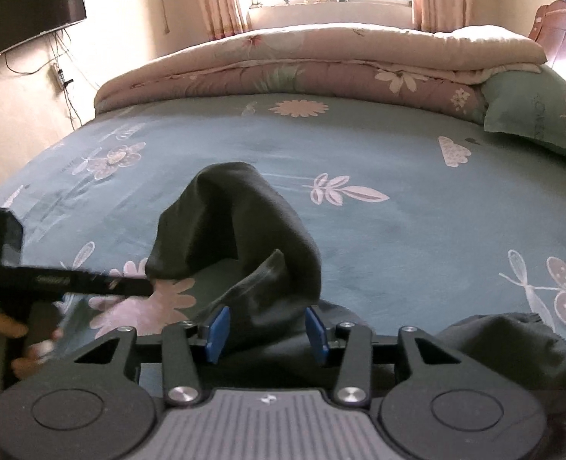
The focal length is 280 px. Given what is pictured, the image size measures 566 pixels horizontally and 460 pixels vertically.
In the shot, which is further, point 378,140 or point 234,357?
point 378,140

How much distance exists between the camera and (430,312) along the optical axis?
245mm

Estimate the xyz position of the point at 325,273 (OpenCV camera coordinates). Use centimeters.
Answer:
(4.5, 4.5, 29.6)

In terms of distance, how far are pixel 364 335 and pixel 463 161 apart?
1.641 feet

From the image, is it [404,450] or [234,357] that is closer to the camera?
[404,450]

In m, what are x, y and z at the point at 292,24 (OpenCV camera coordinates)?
(0.101, -1.707, 1.924)

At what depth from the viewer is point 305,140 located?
543 millimetres

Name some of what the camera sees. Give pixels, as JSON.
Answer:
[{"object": "television", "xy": [35, 18]}]

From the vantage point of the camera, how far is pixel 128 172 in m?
0.531

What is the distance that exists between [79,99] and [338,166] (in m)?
1.913

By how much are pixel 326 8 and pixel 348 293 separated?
2.367 m

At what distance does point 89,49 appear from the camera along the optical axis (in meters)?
1.348

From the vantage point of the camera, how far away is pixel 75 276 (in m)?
0.185

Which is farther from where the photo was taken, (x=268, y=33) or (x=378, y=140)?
(x=268, y=33)

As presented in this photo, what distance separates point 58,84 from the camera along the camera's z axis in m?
1.231

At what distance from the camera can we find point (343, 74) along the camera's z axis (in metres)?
0.713

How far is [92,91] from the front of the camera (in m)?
1.498

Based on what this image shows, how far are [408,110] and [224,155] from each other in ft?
1.596
